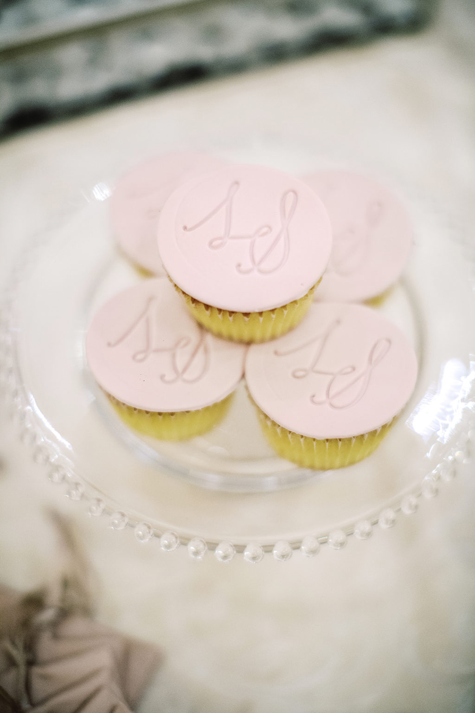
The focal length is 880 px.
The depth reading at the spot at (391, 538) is 370 millimetres.
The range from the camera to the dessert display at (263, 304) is 331 millimetres.
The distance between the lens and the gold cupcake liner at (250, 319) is 339 millimetres.
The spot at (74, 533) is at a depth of 375 millimetres.
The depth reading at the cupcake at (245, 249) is 336 millimetres.
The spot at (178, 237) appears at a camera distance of 341 millimetres.
